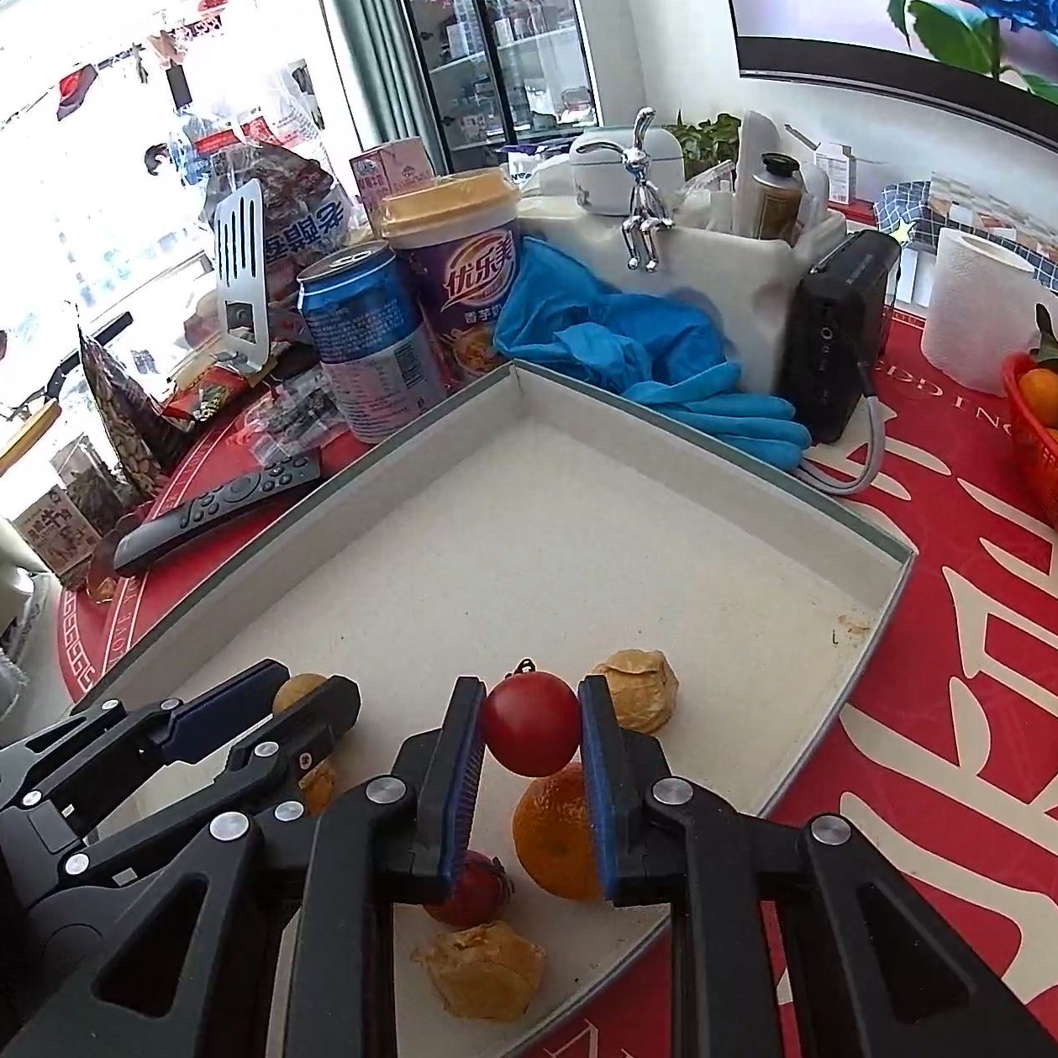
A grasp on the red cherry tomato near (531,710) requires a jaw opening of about 24 mm.
